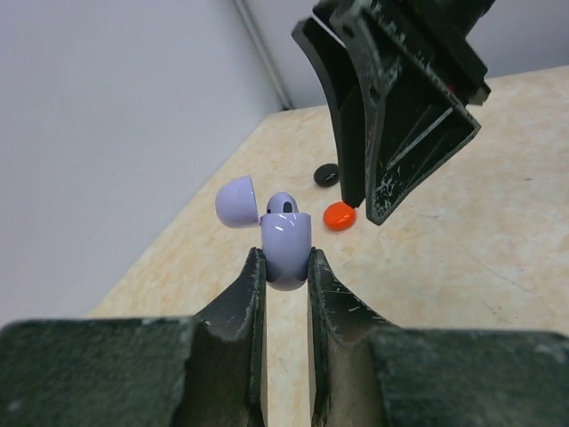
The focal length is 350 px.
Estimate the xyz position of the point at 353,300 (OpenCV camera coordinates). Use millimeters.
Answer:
(18, 24, 96)

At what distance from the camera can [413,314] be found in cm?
36.1

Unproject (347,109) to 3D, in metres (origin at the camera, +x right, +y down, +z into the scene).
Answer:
(0.036, -0.065, 0.216)

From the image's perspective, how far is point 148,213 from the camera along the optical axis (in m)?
0.697

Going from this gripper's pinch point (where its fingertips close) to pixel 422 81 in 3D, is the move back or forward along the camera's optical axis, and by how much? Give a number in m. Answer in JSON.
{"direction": "forward", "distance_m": 0.026}

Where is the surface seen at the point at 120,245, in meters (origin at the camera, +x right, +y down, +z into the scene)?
(-0.320, 0.059, 0.657)

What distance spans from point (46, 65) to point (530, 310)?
719 millimetres

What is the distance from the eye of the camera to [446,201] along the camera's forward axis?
0.455 m

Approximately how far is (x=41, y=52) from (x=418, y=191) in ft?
1.997

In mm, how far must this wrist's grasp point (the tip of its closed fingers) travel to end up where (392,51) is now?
109

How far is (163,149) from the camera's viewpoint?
711 millimetres

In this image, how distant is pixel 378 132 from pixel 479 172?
35.2 centimetres

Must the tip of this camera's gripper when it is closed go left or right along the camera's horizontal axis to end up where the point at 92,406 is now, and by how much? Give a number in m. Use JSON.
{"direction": "left", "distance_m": 0.018}

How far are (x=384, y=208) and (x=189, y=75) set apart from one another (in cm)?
67.3

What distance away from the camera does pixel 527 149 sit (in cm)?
46.2

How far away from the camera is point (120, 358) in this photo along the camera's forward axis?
3.2cm

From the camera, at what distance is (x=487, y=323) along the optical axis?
32.4cm

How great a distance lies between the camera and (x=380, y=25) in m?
0.154

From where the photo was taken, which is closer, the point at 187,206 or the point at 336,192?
the point at 336,192

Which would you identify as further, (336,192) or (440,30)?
(336,192)

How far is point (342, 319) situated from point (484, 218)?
39.6cm

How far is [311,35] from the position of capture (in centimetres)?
19.7

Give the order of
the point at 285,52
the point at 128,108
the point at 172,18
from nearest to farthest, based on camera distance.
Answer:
the point at 128,108
the point at 172,18
the point at 285,52

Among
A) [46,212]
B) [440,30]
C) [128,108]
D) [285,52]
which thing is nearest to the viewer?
[440,30]

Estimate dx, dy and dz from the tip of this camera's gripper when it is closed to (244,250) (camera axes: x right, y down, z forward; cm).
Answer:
(-7.3, 3.9, 41.1)

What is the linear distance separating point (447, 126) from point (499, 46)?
59.5 centimetres
